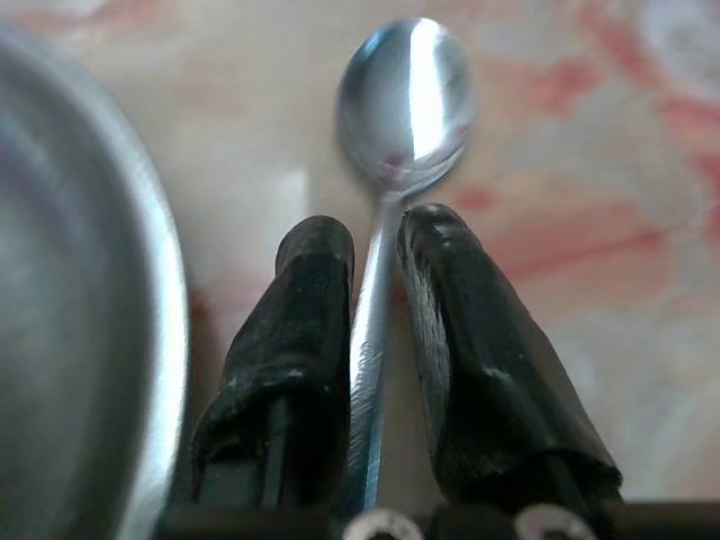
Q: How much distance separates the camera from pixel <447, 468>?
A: Estimated at 6.6 centimetres.
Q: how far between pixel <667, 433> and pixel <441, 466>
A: I get 7.1 centimetres.
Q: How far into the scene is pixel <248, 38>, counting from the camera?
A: That's 15.3 centimetres.
